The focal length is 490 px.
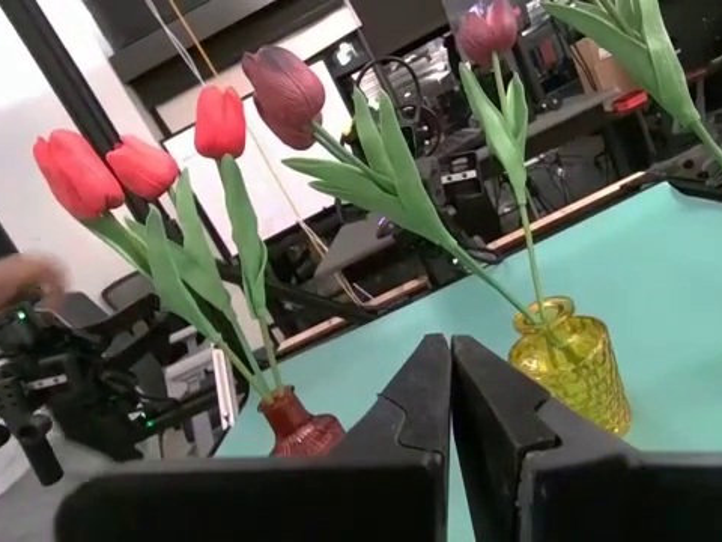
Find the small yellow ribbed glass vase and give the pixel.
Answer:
[567,362]

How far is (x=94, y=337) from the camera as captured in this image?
839 millimetres

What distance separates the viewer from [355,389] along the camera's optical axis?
609mm

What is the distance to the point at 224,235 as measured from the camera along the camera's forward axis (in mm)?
3525

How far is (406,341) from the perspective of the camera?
2.186 feet

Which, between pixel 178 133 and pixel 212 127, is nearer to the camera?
pixel 212 127

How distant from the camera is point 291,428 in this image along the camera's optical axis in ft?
1.156

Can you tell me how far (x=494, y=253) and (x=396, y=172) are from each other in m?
0.498

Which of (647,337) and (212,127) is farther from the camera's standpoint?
(647,337)

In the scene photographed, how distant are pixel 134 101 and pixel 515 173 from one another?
13.036 feet

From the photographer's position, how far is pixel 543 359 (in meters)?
0.316

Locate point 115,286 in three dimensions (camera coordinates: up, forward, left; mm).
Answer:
(-114, 3716, 1766)

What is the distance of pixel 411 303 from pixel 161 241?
1.794 feet

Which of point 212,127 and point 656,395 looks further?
point 656,395

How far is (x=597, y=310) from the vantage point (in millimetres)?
487

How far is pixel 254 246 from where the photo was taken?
33.5 centimetres

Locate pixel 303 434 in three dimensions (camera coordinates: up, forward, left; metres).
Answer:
(-0.115, 0.349, 0.040)

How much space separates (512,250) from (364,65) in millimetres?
3097
